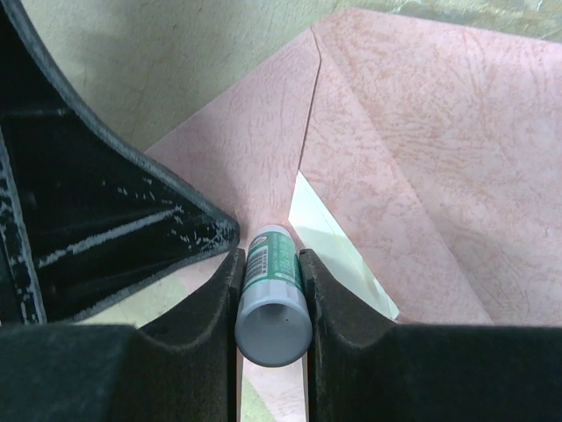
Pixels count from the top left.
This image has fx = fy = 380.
Which would the camera see as farther away: the spot at pixel (559, 236) or the glue stick near (273, 303)?
(1) the glue stick near (273, 303)
(2) the spot at pixel (559, 236)
2

What's the z-distance of the spot at pixel (455, 190) from the camera?
(1) 8.8 cm
(2) 5.0 cm
(3) 15.4 cm
3

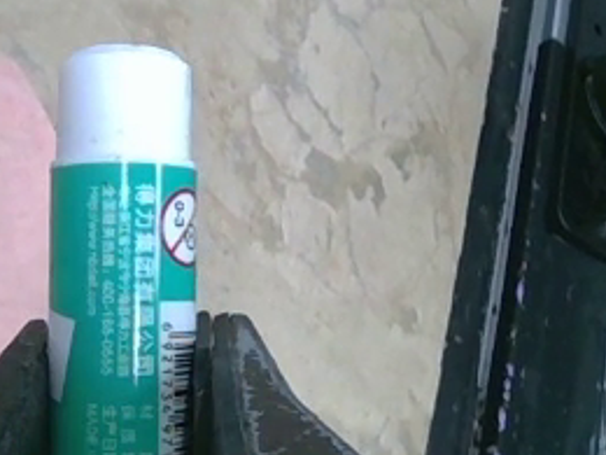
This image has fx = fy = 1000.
Which would the camera see as farther away: the spot at pixel (553, 68) or the green glue stick near (124, 229)?
(1) the green glue stick near (124, 229)
(2) the spot at pixel (553, 68)
2

What's the z-distance of the spot at pixel (266, 22) from the camera?
(1) 101.6 cm
(2) 22.1 cm
(3) 47.4 cm
3

